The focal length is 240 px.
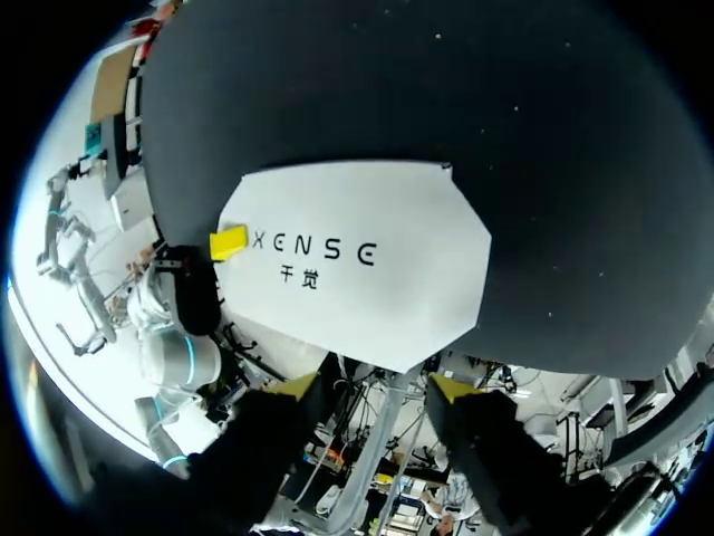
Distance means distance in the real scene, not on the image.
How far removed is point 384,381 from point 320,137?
3.984 feet

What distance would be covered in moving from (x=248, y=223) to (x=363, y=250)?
0.126m

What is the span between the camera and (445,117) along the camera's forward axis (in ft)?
0.463

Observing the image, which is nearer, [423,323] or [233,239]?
[423,323]

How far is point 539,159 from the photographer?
0.128 metres

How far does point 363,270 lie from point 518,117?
174mm

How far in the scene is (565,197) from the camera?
13.4cm

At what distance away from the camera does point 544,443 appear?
135.2 cm

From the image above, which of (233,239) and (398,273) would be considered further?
(233,239)

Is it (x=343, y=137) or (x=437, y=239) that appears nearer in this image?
(x=437, y=239)

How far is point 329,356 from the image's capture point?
164.6 centimetres

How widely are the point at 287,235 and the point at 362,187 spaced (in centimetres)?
7.6

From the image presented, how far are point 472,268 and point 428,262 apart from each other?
3.0cm

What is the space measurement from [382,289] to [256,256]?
0.413 feet

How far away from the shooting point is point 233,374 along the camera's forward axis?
2491 mm

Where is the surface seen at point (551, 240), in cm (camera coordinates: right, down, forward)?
(15.8, -4.0, 16.0)

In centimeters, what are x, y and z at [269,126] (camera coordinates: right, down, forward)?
(-11.3, -17.4, 19.2)

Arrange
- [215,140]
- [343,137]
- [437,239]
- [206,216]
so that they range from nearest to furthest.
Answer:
[437,239], [343,137], [215,140], [206,216]

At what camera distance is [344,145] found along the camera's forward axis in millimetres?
184

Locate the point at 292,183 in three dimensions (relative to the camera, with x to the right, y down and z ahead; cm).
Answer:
(-6.9, -8.8, 17.9)

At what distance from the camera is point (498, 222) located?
174 mm

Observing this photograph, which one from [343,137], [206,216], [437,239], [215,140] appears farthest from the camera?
[206,216]

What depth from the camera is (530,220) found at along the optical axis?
0.160m
